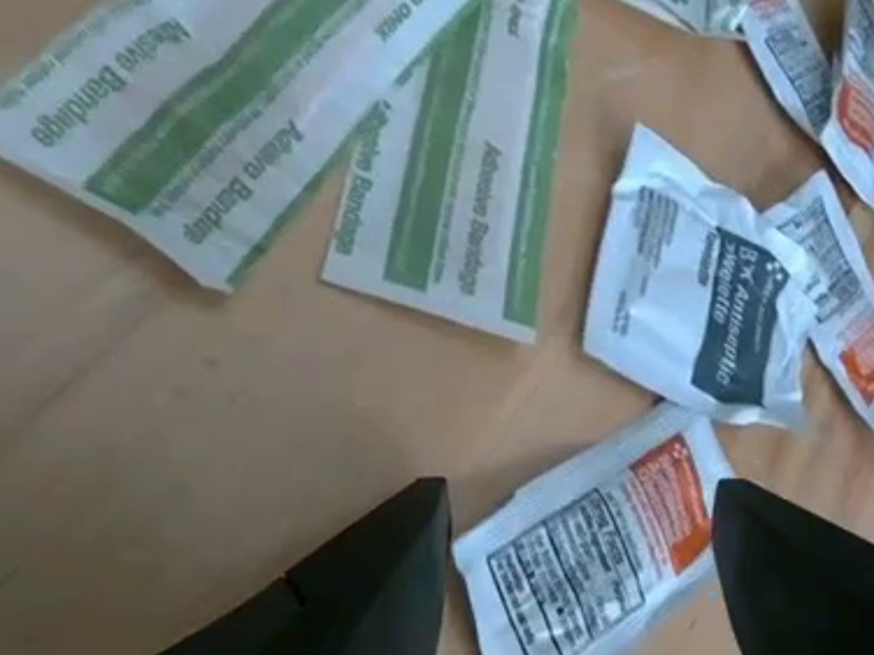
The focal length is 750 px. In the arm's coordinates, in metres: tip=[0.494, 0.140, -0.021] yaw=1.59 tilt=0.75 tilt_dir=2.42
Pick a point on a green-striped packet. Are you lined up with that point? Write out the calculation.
Green-striped packet: pixel (445, 205)
Spot straight below the gripper: (532, 504)
Error right in the image ≈ -0.016 m
Error up in the image ≈ 0.049 m
Image right, in the arm's axes = (cos(yaw), sin(yaw)) = (cos(1.59), sin(1.59)) = (-0.019, 1.000)
Image up, in the arm's axes = (-sin(yaw), cos(yaw)) = (-1.000, -0.019)
Move = error right * image right + error up * image up = -0.016 * (-0.019, 1.000) + 0.049 * (-1.000, -0.019) = (-0.049, -0.017) m
Goal = tip + move = (0.494, 0.140) + (-0.049, -0.017) = (0.445, 0.123) m
Distance to move = sqrt((-0.049)^2 + (-0.017)^2) = 0.052 m
Lined up (within 0.02 m)? 0.052 >= 0.02, so no
